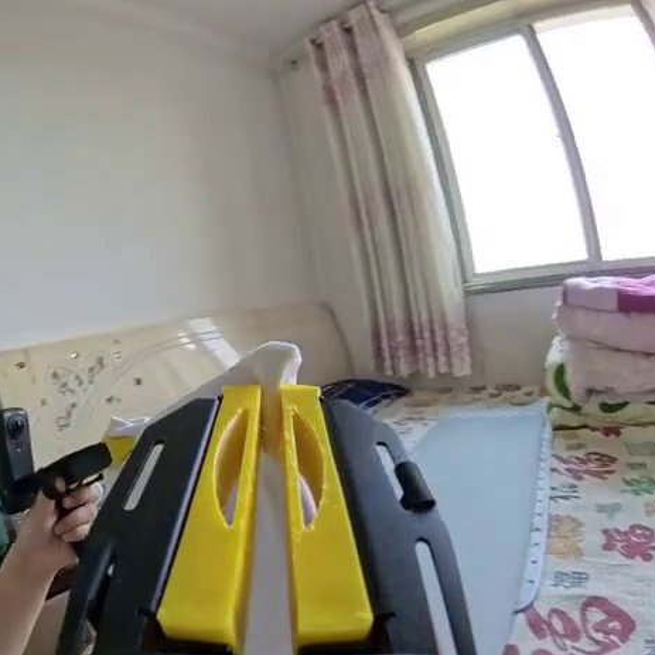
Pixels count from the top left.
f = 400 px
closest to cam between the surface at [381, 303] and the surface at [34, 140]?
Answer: surface at [34, 140]
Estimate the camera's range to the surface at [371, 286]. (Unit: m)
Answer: 2.71
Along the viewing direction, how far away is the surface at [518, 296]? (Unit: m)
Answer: 2.25
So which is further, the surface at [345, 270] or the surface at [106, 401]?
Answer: surface at [345, 270]
